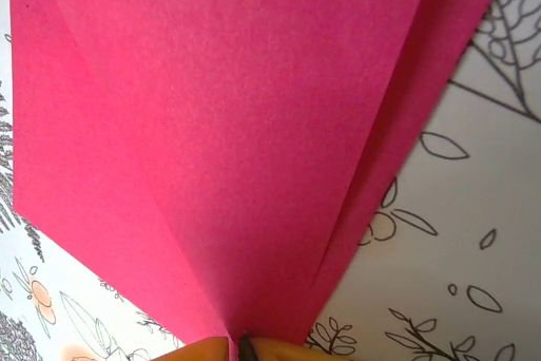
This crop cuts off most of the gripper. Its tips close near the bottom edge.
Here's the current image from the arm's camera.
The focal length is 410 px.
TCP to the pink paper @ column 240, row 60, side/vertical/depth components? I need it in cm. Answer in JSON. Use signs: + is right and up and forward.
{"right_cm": -0.1, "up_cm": 6.4, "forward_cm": -0.2}

